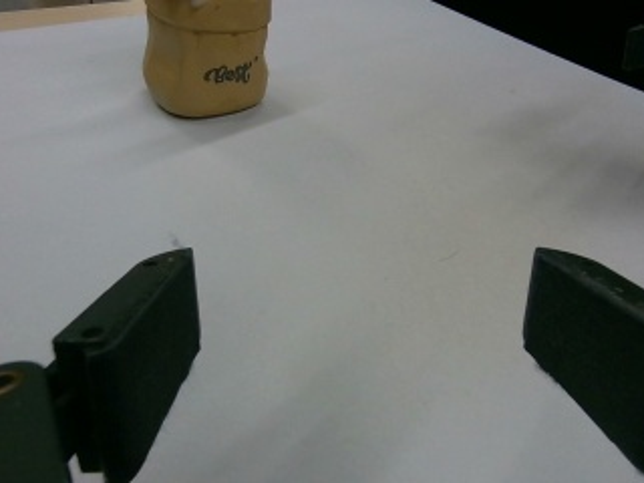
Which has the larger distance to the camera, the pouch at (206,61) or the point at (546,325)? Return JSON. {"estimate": "pouch at (206,61)"}
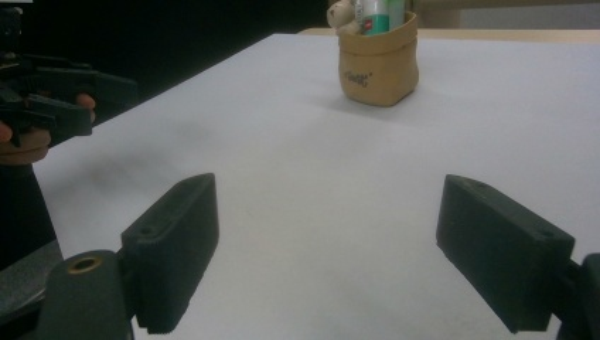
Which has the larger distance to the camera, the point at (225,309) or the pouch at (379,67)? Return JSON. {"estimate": "pouch at (379,67)"}
